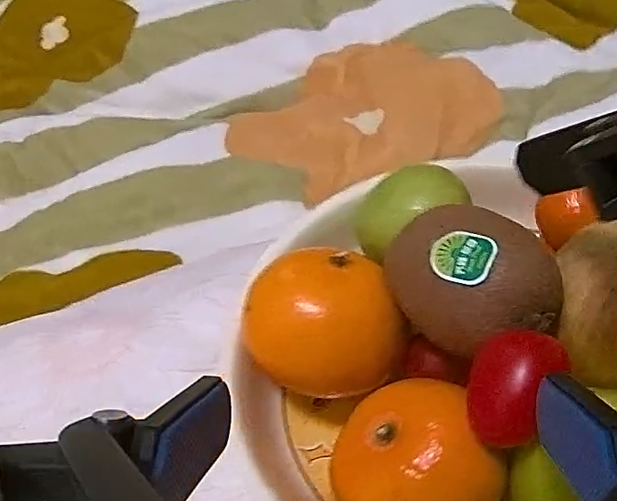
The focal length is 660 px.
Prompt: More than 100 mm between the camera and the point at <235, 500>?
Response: yes

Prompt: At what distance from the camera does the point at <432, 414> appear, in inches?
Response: 7.8 in, roughly.

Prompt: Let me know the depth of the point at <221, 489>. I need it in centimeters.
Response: Close to 24.7 cm.

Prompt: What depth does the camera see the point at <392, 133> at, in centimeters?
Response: Looks like 64.5 cm.

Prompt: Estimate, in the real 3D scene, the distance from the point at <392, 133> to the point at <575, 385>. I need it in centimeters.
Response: The distance is about 53.8 cm.

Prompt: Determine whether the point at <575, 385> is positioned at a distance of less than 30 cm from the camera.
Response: yes

